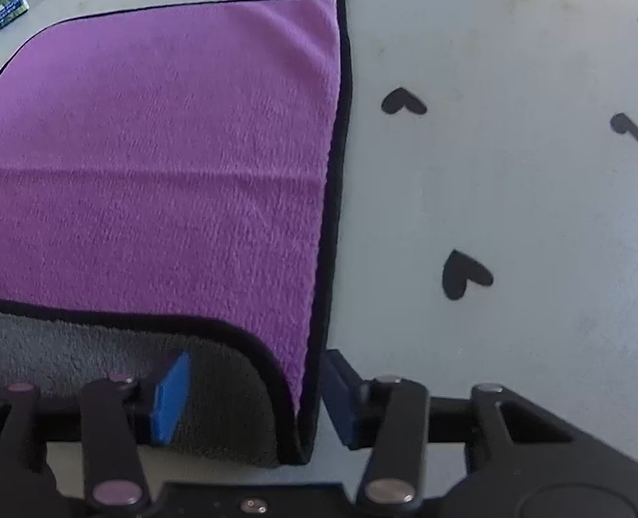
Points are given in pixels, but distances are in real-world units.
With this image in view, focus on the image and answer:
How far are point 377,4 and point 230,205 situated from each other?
0.218 m

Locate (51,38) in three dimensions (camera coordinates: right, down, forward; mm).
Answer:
(-228, -193, 321)

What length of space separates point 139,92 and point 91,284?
14.0 cm

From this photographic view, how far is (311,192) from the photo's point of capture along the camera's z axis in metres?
0.224

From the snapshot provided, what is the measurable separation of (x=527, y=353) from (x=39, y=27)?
0.469 meters

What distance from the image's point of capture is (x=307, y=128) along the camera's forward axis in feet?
0.809

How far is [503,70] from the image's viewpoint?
27.7cm

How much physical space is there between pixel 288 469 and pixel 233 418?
3.1 cm

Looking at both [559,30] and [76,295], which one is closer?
[76,295]

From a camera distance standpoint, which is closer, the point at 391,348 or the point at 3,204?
the point at 391,348

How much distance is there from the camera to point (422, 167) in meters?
0.236

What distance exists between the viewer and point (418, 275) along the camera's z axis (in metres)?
0.204

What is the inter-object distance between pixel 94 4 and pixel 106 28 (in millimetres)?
74

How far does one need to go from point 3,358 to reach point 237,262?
0.117 m

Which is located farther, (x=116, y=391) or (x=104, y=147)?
(x=104, y=147)

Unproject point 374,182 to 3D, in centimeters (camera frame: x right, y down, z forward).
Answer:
(2.9, -3.9, 23.1)

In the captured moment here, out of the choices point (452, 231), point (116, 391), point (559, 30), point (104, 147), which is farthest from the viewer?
point (559, 30)

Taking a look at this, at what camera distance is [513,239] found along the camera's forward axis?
0.213 metres

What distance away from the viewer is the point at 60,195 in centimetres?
23.0

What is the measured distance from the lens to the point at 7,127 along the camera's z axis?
26.4 cm

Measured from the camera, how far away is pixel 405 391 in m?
0.091

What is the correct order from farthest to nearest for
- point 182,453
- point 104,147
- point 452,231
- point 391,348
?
point 104,147 → point 452,231 → point 391,348 → point 182,453

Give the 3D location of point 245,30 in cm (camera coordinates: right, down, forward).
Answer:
(-4.9, -16.2, 29.8)
